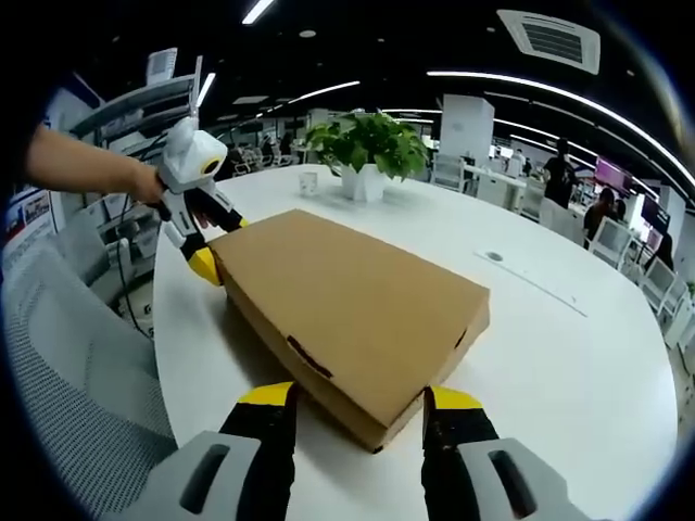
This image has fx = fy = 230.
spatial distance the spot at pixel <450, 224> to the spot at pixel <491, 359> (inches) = 17.8
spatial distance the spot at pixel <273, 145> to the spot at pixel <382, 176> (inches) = 214.4
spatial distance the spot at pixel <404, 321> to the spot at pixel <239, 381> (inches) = 6.9
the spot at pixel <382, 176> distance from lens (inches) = 27.1
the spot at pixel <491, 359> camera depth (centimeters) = 22.5
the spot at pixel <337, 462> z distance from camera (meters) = 0.139
